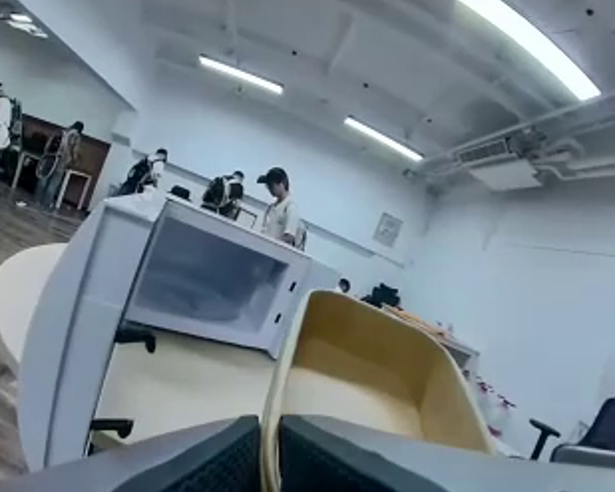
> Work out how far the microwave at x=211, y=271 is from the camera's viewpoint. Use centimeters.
56.2
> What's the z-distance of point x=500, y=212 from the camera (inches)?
160.3
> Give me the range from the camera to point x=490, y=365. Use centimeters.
306.7
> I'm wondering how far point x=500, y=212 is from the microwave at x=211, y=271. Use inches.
182.4
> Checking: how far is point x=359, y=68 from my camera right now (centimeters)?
376.2
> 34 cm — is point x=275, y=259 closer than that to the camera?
No.
